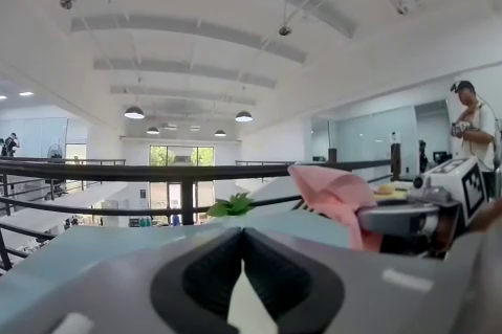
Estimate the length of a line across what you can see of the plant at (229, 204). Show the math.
Real size ~ 14.5 cm
Endpoints: (212, 205), (251, 203)
Size in pixels = sqrt((251 - 212)**2 + (205 - 203)**2) = 39 px
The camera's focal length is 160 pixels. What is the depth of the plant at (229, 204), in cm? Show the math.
Distance = focal length * real size / size in pixels = 160 * 14.5 / 39 = 59.5 cm
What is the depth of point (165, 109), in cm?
623.9
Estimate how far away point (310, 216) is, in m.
0.769
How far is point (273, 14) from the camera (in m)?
2.588
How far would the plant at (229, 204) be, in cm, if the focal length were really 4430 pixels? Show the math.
Distance = focal length * real size / size in pixels = 4430 * 14.5 / 39 = 1647.1 cm
